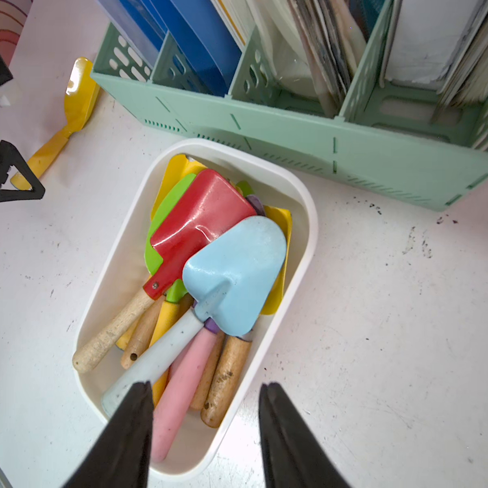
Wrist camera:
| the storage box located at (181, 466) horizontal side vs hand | Left |
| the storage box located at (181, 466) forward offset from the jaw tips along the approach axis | 5.7 cm |
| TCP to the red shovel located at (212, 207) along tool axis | 16.2 cm |
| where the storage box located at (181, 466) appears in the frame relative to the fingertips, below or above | Below |
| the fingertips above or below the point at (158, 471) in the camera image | Above |
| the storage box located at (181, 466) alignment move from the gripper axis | 2.3 cm left and 15.6 cm down |
